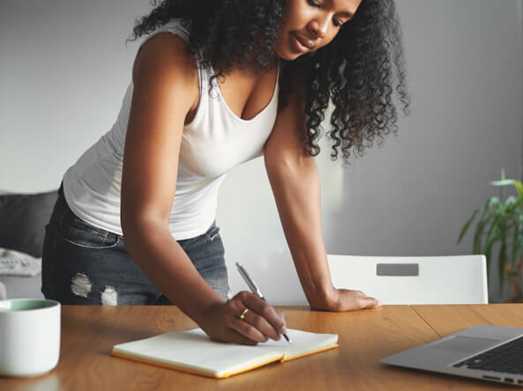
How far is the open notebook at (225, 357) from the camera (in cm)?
90.2
